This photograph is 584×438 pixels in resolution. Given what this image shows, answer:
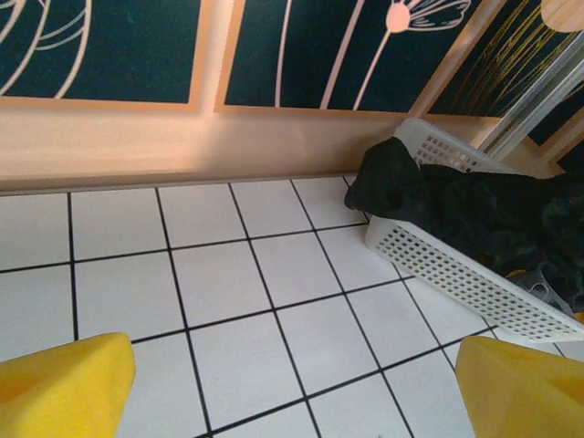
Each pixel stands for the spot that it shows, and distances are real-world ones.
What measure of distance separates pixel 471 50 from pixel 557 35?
0.544ft

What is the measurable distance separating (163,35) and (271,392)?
14.58 inches

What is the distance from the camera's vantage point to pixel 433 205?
467 mm

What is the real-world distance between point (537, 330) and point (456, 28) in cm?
40.8

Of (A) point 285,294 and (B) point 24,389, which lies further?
(A) point 285,294

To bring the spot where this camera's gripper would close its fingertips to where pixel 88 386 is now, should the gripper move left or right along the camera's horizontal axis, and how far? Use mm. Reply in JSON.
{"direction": "left", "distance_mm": 43}

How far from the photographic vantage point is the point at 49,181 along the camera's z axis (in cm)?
42.2

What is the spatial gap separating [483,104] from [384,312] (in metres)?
0.429

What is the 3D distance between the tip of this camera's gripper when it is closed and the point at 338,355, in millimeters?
339

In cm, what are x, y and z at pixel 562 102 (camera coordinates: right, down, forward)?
(49.0, -21.3, 64.3)

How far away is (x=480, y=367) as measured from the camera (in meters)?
0.084

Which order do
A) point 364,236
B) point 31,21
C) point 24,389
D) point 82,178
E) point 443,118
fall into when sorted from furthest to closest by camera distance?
point 443,118
point 364,236
point 82,178
point 31,21
point 24,389

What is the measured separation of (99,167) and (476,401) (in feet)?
1.520

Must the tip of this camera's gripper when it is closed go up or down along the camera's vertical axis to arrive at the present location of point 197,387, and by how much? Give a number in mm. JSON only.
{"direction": "down", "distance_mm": 125}

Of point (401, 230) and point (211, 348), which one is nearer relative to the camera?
point (211, 348)

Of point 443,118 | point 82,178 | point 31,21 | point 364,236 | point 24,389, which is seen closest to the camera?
point 24,389

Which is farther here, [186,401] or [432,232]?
[432,232]

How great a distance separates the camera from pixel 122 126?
410mm

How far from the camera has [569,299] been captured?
16.26 inches

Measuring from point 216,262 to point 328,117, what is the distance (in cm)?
26.1

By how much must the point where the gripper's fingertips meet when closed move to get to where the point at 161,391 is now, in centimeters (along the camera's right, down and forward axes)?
(-12.1, 12.3, 23.8)

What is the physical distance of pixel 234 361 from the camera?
1.207 ft

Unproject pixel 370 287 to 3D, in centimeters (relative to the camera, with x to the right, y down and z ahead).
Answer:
(10.7, 8.9, 48.3)

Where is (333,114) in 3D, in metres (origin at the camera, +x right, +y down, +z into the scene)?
(0.063, -0.154, 0.522)

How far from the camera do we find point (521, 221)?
461mm

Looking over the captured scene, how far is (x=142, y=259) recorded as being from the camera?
15.98 inches

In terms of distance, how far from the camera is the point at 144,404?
1.053 ft
